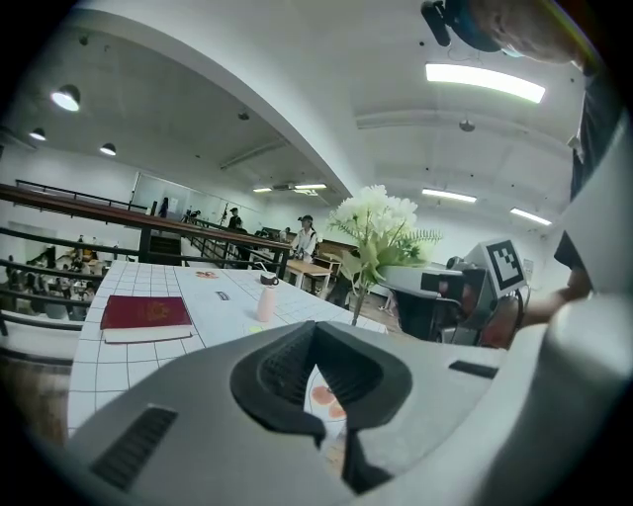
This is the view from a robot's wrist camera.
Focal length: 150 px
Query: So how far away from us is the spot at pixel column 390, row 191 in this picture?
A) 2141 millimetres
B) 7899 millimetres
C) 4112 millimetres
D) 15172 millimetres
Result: C) 4112 millimetres
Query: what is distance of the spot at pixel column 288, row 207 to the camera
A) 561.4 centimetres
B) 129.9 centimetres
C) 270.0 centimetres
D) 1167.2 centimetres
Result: A) 561.4 centimetres
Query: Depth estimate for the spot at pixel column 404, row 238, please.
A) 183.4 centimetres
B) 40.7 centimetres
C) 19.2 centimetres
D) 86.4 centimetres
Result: C) 19.2 centimetres
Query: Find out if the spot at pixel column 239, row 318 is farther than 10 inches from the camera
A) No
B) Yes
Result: B) Yes
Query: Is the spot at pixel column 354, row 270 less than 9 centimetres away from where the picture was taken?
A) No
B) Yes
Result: A) No
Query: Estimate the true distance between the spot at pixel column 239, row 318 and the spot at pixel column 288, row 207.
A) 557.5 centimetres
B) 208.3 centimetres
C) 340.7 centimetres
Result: A) 557.5 centimetres
